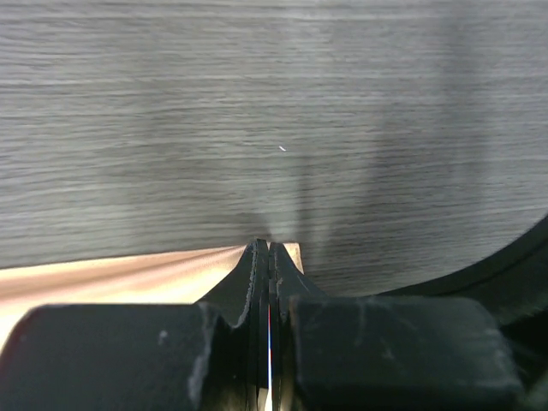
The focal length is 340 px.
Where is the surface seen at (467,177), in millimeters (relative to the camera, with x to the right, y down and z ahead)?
(96, -15, 165)

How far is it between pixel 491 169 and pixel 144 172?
165mm

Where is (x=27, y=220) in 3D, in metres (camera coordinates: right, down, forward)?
(-0.103, 0.006, 0.139)

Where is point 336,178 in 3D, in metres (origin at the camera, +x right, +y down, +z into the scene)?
(0.028, -0.013, 0.155)

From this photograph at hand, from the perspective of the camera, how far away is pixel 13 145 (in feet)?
0.43

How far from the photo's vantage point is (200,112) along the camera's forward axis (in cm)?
14.0

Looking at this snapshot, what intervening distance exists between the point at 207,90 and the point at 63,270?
0.10 metres

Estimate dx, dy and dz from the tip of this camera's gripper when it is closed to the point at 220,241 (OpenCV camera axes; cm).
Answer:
(-2.1, -0.2, 0.4)

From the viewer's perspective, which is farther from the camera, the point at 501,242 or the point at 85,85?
the point at 501,242

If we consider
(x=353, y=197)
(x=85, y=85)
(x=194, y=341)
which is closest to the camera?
(x=194, y=341)

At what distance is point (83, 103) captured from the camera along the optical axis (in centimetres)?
13.2

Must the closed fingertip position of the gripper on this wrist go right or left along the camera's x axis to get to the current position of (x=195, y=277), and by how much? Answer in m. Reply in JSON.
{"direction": "left", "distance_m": 0.033}

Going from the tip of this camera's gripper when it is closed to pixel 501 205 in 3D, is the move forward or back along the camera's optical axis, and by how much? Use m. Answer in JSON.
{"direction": "forward", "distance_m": 0.022}

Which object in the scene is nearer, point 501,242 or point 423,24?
point 423,24

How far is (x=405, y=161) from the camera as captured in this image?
0.16 meters

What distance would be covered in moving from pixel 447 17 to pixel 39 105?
0.17 metres

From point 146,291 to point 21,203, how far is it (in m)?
0.06

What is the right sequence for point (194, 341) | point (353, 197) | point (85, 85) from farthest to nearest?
point (353, 197) > point (85, 85) > point (194, 341)

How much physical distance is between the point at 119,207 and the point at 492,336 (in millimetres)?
142

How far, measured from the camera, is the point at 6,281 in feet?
0.47

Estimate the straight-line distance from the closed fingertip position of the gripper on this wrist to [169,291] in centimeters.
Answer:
5.0

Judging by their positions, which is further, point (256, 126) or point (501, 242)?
point (501, 242)

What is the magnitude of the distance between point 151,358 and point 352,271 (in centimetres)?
14.6

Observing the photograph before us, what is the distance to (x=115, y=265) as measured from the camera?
0.15 meters

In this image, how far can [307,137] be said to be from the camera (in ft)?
0.49

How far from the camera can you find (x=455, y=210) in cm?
16.8

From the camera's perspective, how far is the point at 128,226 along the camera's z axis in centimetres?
14.6
